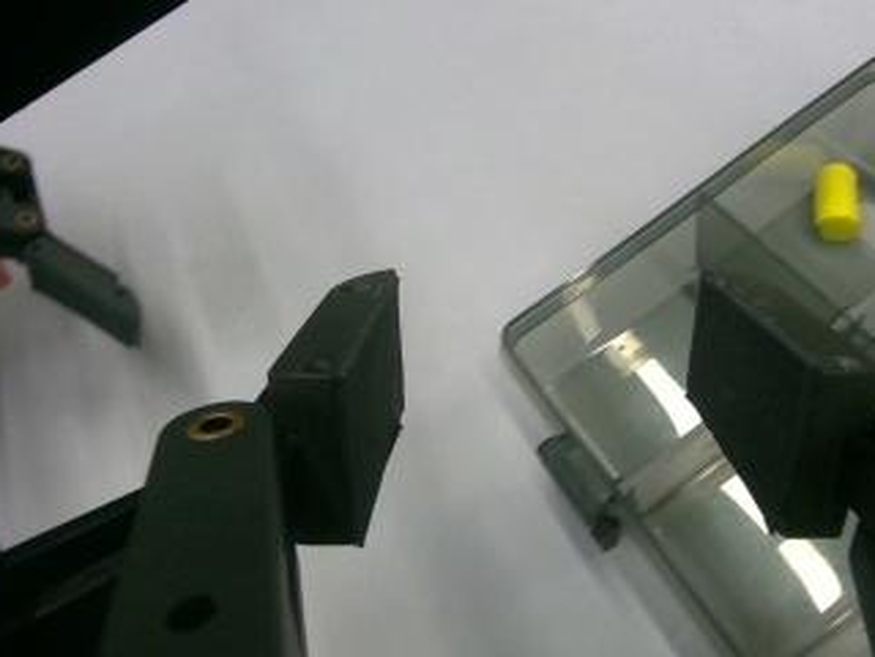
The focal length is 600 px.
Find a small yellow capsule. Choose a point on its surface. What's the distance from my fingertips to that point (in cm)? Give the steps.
Where the fingertips would meet: pixel (552, 362), depth ≈ 11.2 cm
Small yellow capsule: pixel (838, 187), depth ≈ 17.7 cm
Forward = object depth − fingertip depth = 17.7 − 11.2 = 6.5 cm
Right of the fingertips ≈ 9.1 cm
Down from the fingertips ≈ -4.8 cm
Straight-line distance = √(forward² + right² + down²) = √(6.5² + 9.1² + (-4.8)²) = 12.2 cm
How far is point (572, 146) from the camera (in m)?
0.23
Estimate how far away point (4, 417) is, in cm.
24.2
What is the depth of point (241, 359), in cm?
22.2
